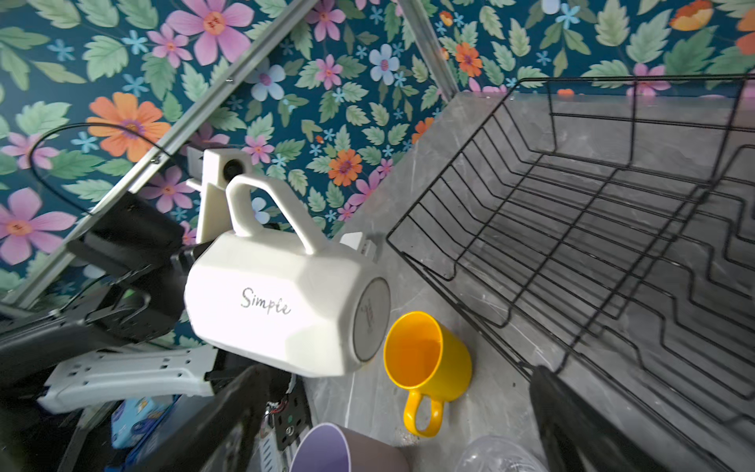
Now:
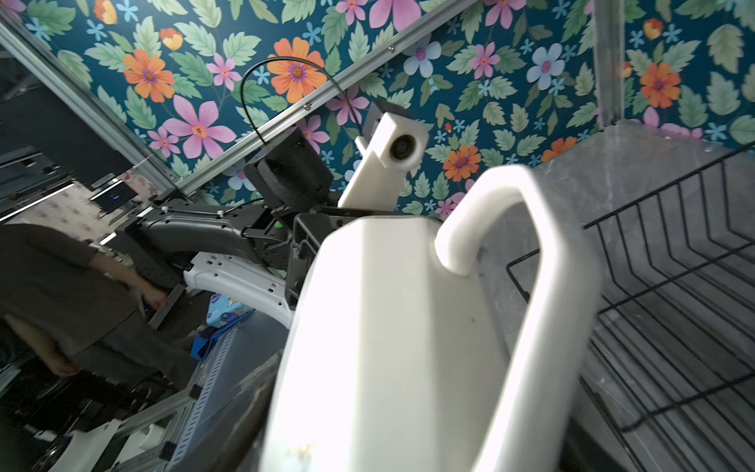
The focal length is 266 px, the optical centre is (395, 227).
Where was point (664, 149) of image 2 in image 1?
[487, 106]
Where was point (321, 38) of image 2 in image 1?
[148, 87]
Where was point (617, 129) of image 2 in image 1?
[456, 101]
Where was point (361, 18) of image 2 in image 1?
[187, 58]
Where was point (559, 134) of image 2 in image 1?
[418, 118]
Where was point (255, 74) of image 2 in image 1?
[76, 143]
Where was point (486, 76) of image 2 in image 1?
[336, 85]
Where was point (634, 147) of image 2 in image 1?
[468, 111]
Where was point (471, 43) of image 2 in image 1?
[310, 59]
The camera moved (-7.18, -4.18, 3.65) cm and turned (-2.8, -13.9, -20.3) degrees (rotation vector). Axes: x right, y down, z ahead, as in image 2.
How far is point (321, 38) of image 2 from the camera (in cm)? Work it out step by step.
Match in image 1: (148, 87)
Lens distortion: small, but non-square pixels can throw off triangulation
Estimated depth ≈ 54.7 cm
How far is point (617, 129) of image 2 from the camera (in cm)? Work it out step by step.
Match in image 1: (456, 101)
Lens distortion: small, but non-square pixels can throw off triangulation
Estimated depth ≈ 61.9 cm
